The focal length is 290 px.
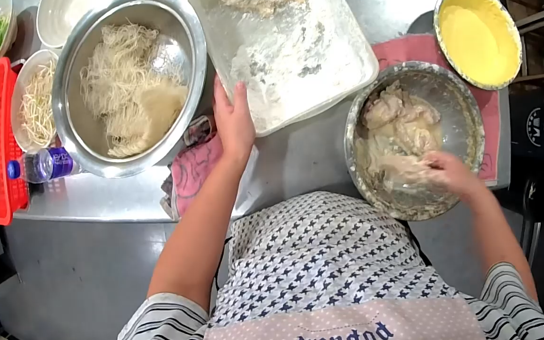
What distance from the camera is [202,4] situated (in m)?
0.528

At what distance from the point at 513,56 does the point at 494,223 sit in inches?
16.37

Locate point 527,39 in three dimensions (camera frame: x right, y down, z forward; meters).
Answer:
(1.377, -0.738, 1.012)

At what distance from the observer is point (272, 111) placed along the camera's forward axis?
0.534m

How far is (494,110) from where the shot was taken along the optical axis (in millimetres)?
527

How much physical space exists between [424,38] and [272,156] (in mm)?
413

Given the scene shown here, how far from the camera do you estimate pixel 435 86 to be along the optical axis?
48.9 cm

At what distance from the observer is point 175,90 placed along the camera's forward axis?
1.681ft

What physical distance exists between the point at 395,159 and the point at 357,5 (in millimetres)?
334

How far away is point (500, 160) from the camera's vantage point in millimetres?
547

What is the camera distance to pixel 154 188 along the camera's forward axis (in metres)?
0.578

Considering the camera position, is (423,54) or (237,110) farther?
(423,54)

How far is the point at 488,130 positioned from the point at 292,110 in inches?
18.25

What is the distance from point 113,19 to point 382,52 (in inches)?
22.07

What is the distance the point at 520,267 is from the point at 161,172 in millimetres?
663

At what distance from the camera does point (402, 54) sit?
0.527 meters

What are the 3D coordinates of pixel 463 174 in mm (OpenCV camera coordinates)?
(303, 10, 391)

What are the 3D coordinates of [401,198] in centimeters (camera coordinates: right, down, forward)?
(24.9, 5.9, 52.4)

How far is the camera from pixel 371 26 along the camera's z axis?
20.83 inches

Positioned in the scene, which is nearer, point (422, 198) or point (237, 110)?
point (237, 110)
